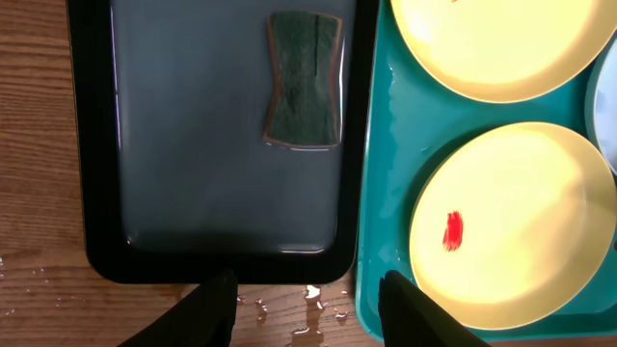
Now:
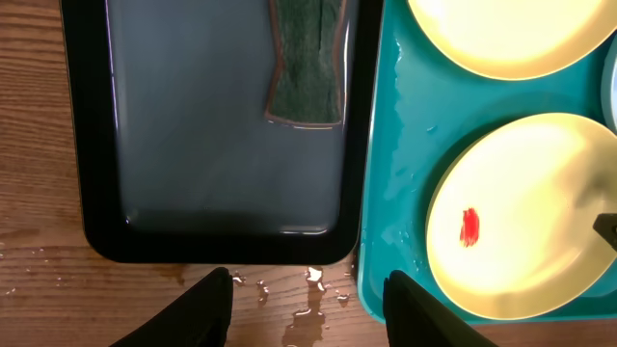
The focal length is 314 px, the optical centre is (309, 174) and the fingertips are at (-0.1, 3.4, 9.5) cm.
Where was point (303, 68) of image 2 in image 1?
[300, 93]
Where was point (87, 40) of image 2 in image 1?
[93, 67]
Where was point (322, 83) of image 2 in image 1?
[318, 107]
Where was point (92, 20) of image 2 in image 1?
[98, 47]
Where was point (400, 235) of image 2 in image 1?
[396, 252]
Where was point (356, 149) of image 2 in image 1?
[352, 169]
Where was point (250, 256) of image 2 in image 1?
[249, 275]
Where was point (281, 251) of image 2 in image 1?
[279, 269]
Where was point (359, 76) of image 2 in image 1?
[354, 99]
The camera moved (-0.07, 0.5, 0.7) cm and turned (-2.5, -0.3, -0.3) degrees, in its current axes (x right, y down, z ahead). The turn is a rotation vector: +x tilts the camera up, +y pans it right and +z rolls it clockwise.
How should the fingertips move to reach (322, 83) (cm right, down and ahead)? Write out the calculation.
Same point in image 1: (318, 107)
Lens distortion: small
Without the rotation = (318, 107) rotated by (2.5, 0.3, 0.3) degrees = (320, 93)
Disparity in y = 93 − 83 = 10 px
Pixels from centre = 93 − 174 = -81 px
Depth = (focal length × move down − pixels from centre × move ahead) / disparity = (314 × 0.5 − (-81) × 0.7) / 10 = (157 − (-56.7)) / 10 = 213.7 / 10 = 21.4 cm
Right of the camera = (x − centre x) × depth / focal length = (322 − 309) × 21.4 / 314 = 0.9 cm
Down from the camera = (y − centre y) × depth / focal length = (83 − 174) × 21.4 / 314 = -6.2 cm
Offset = (right, down, depth) − fingertips = (0.9, -6.2, 21.4) − (-0.1, 3.4, 9.5) = (1.0, -9.6, 11.9) cm
Is that point where the fingertips would close? no
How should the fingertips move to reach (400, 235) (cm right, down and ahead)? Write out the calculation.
Same point in image 1: (396, 252)
Lens distortion: small
Without the rotation = (396, 252) rotated by (2.5, 0.3, 0.3) degrees = (397, 238)
Disparity in x = 397 − 400 = -3 px, too small to triangulate
Estimated depth ≈ 27.4 cm
Right of the camera = (x − centre x) × depth / focal length = (400 − 309) × 27.4 / 314 = 7.9 cm
Down from the camera = (y − centre y) × depth / focal length = (235 − 174) × 27.4 / 314 = 5.3 cm
Offset = (right, down, depth) − fingertips = (7.9, 5.3, 27.4) − (-0.1, 3.4, 9.5) = (8.0, 1.9, 17.9) cm
Is that point where the fingertips would close? no
